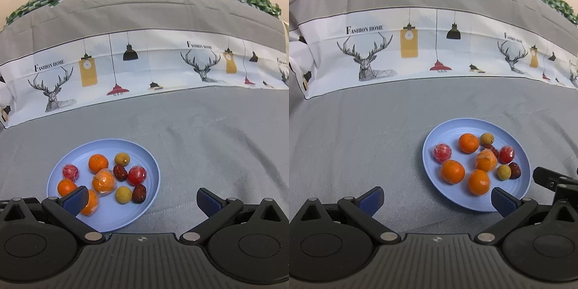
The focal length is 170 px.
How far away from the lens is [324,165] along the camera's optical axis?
0.822 ft

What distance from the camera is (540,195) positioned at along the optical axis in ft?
0.830

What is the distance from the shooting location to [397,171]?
26.6 centimetres

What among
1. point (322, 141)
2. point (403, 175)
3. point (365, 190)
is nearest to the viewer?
point (365, 190)

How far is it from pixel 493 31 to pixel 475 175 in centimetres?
61.5

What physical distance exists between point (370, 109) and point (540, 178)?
360 millimetres

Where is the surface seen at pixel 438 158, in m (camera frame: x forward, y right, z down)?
(0.273, 0.008, 0.023)

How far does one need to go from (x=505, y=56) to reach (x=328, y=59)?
704 mm

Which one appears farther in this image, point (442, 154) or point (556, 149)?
point (556, 149)

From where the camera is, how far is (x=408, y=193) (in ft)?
0.797

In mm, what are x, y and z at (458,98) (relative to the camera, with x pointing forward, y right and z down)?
(425, 66, -122)

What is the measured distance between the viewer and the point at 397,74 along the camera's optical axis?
48.3cm

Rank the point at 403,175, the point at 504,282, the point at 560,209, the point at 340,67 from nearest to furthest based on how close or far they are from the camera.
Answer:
1. the point at 504,282
2. the point at 560,209
3. the point at 403,175
4. the point at 340,67

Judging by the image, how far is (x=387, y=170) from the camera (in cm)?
26.4

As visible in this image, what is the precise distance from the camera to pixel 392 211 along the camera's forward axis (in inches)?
8.69

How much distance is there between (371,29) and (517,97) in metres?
0.537

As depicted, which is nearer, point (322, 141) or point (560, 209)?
point (560, 209)

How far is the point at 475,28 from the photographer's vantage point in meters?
0.513

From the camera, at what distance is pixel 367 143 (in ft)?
0.979

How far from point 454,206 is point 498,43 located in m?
0.667

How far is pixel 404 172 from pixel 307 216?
202mm

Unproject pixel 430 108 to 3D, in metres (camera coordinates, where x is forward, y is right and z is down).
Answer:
(0.384, -0.008, -0.085)

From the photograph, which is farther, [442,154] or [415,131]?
[415,131]
